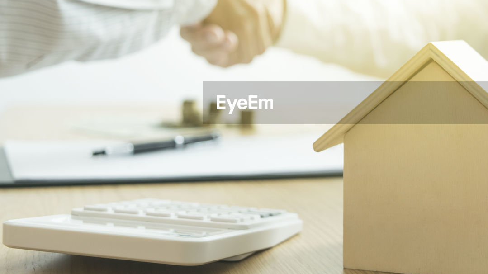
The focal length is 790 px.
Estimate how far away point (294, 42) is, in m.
0.86
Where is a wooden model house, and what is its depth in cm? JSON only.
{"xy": [442, 169], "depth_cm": 41.9}
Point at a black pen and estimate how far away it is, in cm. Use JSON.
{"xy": [154, 144], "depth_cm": 68.9}
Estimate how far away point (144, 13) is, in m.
0.70
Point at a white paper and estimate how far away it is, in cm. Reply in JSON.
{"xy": [173, 159], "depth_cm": 66.4}
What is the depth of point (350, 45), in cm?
89.8
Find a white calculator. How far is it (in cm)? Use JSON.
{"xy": [155, 231], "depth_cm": 41.5}
